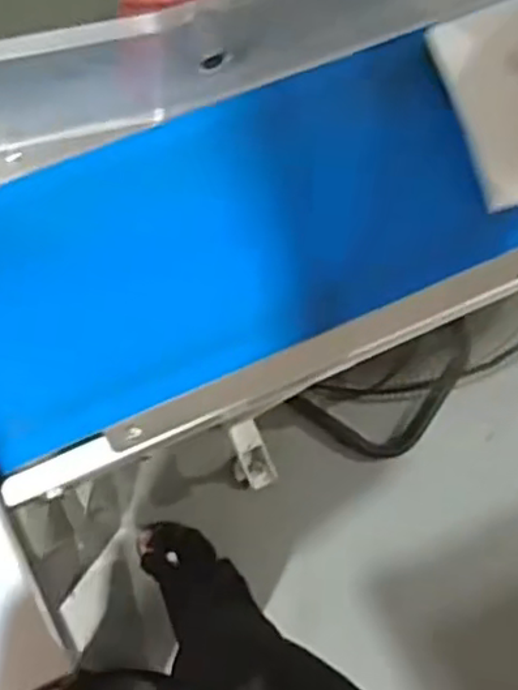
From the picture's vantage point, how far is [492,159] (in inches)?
19.76

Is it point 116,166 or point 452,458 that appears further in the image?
point 452,458

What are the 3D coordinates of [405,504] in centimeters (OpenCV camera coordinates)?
(26.9, 29.3, 147.5)

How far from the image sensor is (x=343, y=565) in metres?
1.28

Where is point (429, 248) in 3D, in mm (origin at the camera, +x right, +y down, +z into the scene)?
(106, -60, 507)

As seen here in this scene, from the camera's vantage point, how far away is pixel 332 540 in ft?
4.25

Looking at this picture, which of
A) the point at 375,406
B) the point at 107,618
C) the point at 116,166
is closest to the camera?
the point at 116,166

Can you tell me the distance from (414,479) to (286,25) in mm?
1108

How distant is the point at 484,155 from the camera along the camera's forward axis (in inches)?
19.77

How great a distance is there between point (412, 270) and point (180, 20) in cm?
20.0

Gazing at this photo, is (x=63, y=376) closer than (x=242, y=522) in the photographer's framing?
Yes

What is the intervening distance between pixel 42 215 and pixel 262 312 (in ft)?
0.49

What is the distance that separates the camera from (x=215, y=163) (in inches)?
20.00

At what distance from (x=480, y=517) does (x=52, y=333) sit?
1126 millimetres

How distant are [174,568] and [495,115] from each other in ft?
2.96

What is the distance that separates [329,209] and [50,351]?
197 millimetres

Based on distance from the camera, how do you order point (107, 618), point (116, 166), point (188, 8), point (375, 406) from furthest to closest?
1. point (375, 406)
2. point (107, 618)
3. point (116, 166)
4. point (188, 8)

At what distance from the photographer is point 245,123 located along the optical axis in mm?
504

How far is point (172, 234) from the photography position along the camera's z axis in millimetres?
516

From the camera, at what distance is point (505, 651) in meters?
1.38

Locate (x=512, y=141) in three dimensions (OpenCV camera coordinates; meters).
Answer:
(0.154, -0.124, 0.499)

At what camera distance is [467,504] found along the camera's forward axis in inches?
57.28
